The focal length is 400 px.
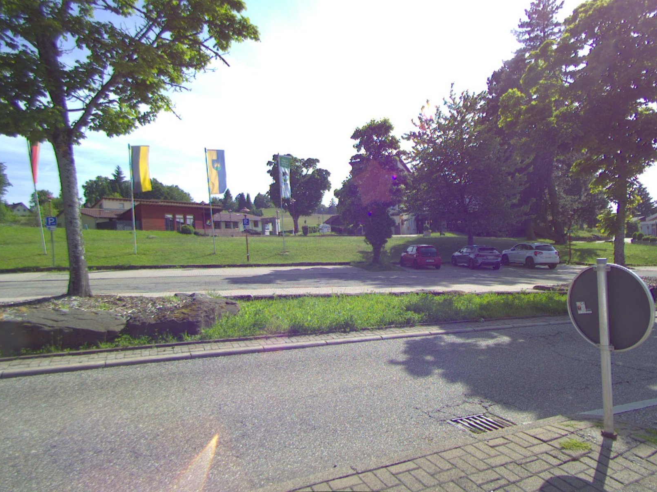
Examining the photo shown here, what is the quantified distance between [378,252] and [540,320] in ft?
73.3

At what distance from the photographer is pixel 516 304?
363 inches

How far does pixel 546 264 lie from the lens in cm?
2597

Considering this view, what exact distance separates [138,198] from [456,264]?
6902 centimetres

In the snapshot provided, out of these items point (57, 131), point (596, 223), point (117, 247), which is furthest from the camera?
point (117, 247)

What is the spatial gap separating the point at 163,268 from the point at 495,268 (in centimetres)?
1896

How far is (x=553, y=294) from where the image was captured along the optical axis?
10.7m

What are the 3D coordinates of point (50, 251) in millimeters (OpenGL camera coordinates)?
(-17023, -337, -25441)

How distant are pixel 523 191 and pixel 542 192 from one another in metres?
4.67

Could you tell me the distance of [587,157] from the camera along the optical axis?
13.4m

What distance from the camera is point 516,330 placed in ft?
24.1

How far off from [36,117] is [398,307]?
682 cm

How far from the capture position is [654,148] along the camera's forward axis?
10.3m

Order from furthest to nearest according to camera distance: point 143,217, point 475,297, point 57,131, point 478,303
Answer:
point 143,217 → point 475,297 → point 478,303 → point 57,131

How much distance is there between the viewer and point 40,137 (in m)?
7.72

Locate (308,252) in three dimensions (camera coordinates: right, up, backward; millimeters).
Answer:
(-1472, -487, -29793)

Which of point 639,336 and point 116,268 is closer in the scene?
point 639,336

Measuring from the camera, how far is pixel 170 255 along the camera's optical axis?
26749mm

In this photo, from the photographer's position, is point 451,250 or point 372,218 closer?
point 372,218

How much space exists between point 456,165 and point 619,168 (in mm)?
15904

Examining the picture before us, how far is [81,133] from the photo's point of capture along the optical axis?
7.60 metres

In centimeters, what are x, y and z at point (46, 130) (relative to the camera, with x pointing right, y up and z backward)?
(-466, 184, -689)

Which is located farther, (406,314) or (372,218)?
(372,218)
